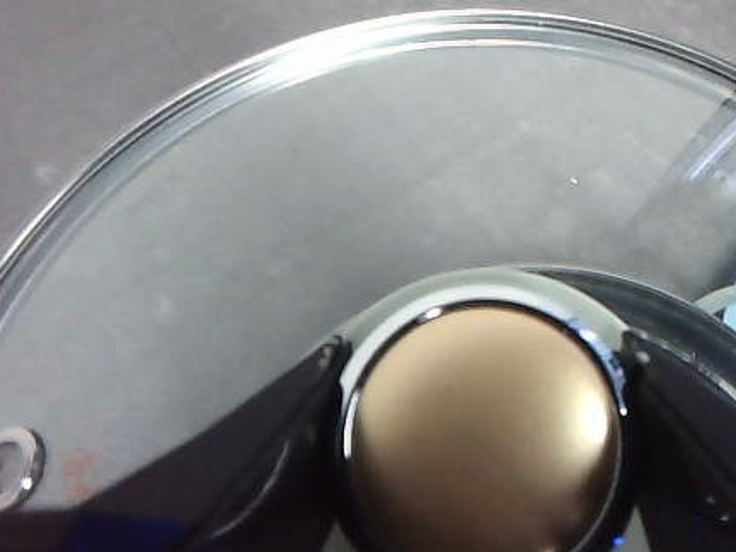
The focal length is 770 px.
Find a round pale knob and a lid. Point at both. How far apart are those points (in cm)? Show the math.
Round pale knob: at (488, 433), depth ≈ 10.1 cm
Lid: at (377, 155), depth ≈ 50.2 cm
Offset in the image plane ≈ 9.3 cm
Depth offset = 50.2 − 10.1 = 40.1 cm
Straight-line distance = √(offset in the image plane² + depth offset²) = √(9.3² + 40.1²) = 41.2 cm
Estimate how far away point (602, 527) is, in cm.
9.9
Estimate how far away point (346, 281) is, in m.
0.459
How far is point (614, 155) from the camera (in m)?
0.493
